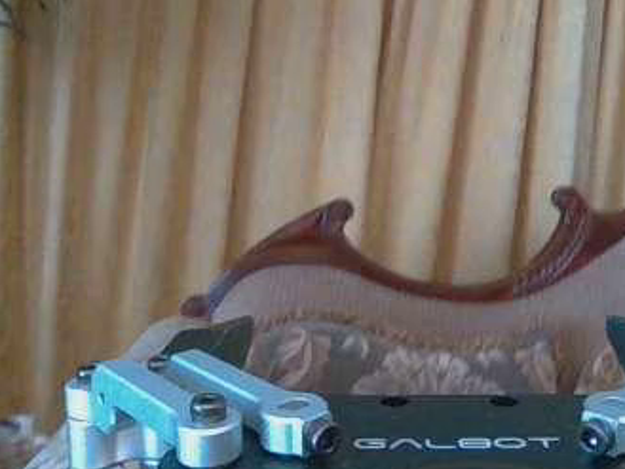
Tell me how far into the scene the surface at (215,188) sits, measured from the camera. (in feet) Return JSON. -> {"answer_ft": 7.7}
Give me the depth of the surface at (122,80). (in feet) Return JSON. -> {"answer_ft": 7.5}
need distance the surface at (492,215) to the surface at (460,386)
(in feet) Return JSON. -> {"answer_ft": 2.9}
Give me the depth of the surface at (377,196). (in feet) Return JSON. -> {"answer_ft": 7.7}
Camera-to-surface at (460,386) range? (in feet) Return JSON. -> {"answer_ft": 5.2}
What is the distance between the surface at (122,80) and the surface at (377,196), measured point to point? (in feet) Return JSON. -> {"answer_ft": 2.8}
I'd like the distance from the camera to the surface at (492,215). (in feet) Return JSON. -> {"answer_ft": 7.6}
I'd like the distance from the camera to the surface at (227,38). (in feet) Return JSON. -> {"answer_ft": 7.5}
